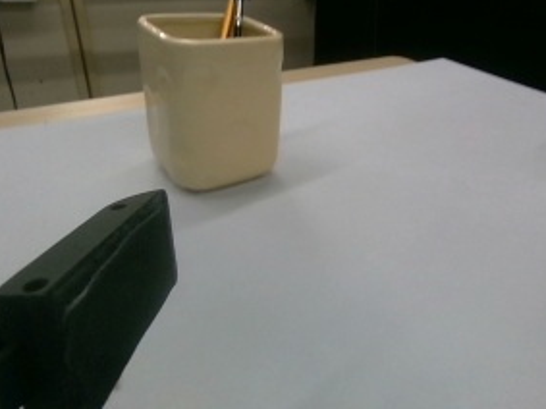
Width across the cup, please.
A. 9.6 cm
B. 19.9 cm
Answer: A
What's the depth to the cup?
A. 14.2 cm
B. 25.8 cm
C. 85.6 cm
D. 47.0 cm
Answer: B
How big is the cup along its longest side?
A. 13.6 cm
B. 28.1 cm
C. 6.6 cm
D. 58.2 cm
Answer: A
